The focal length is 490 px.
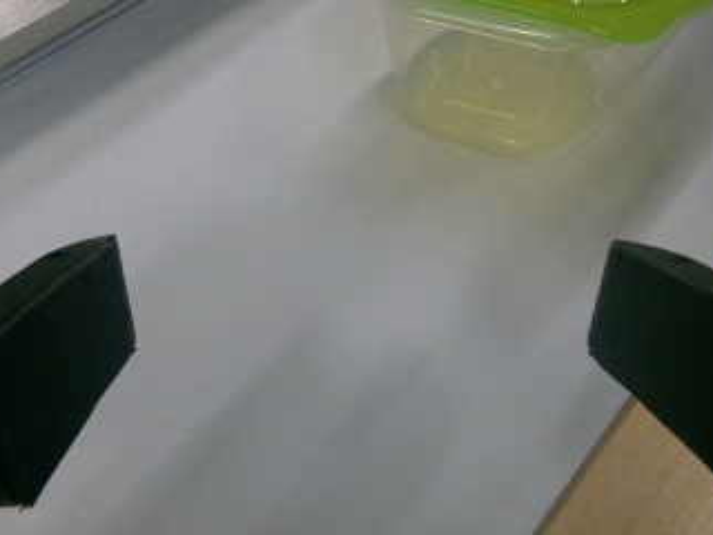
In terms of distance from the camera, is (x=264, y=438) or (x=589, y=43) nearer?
(x=264, y=438)

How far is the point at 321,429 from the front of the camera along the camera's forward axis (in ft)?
0.412

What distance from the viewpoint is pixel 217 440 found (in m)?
0.124

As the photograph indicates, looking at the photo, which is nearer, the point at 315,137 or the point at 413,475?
the point at 413,475

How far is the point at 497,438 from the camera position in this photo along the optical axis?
0.125 meters

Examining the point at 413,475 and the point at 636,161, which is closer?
the point at 413,475

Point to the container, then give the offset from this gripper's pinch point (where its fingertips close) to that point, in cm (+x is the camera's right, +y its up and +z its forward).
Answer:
(504, 92), offset (5.2, 6.8, 7.3)

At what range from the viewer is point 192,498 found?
0.117 meters

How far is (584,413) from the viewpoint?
128mm

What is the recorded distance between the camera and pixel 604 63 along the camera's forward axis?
192 millimetres

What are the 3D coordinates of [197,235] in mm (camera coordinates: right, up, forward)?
(-52, 11, 156)

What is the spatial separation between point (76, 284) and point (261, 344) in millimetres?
69

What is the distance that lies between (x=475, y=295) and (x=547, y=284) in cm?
2.2

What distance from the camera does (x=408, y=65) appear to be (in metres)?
0.193

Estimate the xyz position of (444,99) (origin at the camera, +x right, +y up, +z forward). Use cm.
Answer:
(3.3, 6.3, 18.4)

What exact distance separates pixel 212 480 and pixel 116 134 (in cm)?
13.2

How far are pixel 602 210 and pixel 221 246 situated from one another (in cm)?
12.2

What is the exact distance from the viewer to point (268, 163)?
17.0cm
